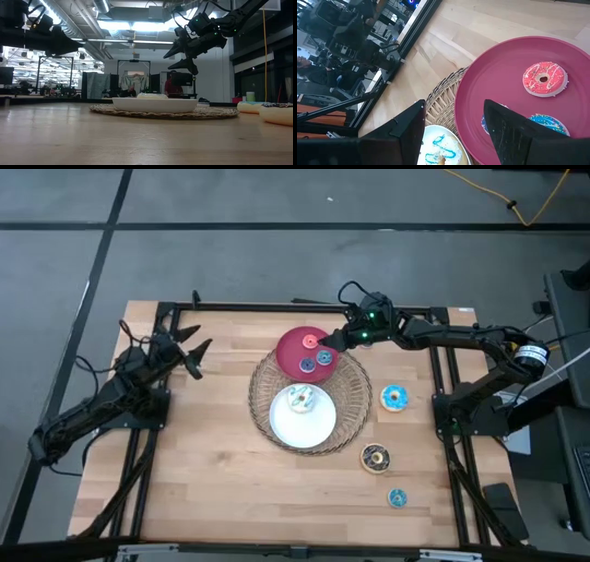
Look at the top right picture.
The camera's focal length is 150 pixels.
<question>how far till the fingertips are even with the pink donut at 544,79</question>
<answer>9.0 centimetres</answer>
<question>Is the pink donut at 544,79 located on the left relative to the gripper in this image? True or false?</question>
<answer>false</answer>
